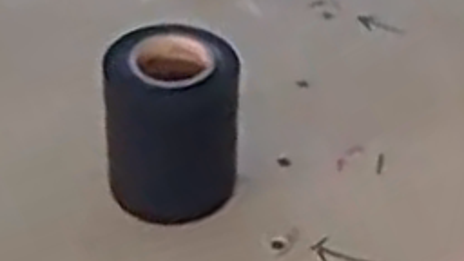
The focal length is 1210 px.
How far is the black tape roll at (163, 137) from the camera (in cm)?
55.8
